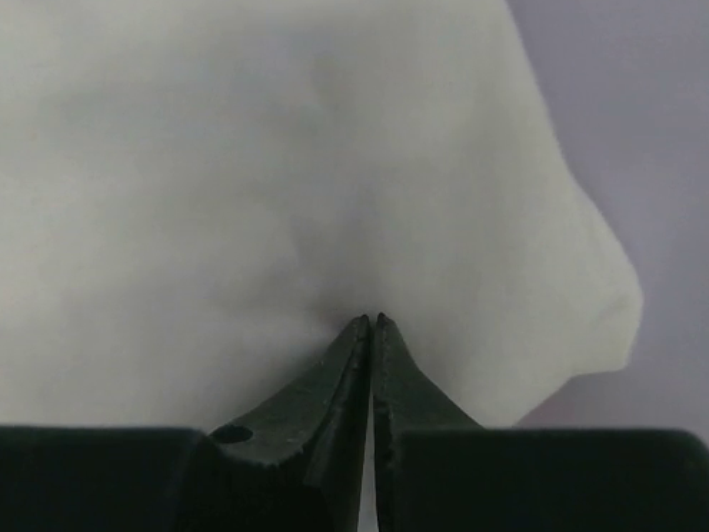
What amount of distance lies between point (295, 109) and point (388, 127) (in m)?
0.023

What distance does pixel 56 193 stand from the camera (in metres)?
0.116

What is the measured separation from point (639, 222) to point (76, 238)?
139 millimetres

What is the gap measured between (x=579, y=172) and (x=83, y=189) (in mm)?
125

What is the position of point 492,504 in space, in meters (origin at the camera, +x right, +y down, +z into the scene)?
(0.008, 0.013, 0.031)

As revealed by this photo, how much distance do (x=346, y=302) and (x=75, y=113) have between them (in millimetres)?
74

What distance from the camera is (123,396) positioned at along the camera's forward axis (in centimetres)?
12.7

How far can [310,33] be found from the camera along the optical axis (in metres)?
0.128

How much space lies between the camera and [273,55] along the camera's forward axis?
0.414 ft

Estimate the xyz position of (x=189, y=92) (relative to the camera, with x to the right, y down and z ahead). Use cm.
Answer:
(-3.5, -3.7, 12.1)

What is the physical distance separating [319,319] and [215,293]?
28mm

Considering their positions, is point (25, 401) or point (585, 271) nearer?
point (25, 401)

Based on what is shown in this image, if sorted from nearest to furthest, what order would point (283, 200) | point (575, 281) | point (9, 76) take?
point (9, 76)
point (283, 200)
point (575, 281)

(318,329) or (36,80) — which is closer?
(36,80)

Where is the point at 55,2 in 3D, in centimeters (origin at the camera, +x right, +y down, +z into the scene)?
(-5.7, -5.0, 11.0)

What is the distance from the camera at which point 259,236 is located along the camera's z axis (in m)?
0.133

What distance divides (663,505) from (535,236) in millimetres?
128

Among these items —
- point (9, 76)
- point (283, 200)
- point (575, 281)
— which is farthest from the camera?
point (575, 281)

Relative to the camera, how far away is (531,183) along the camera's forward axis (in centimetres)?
14.9

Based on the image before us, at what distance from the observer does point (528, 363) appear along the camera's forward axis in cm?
16.0

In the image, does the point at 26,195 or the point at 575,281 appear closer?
the point at 26,195

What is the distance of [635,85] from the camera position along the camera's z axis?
14.0 cm

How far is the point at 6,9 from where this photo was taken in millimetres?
108
